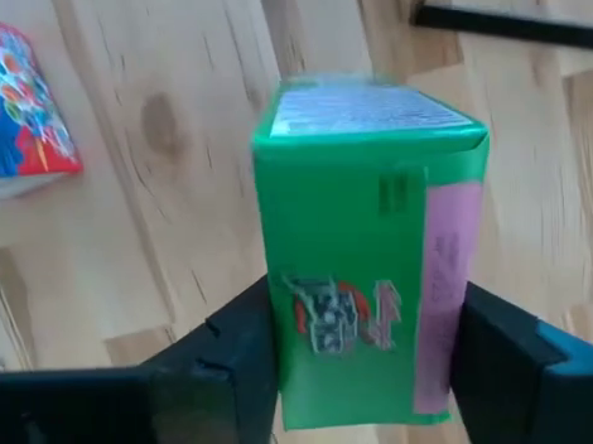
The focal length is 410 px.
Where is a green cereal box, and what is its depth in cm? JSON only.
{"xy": [369, 247], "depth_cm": 7.7}
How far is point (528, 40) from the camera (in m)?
0.195
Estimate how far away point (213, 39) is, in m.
0.198
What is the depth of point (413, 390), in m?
0.091
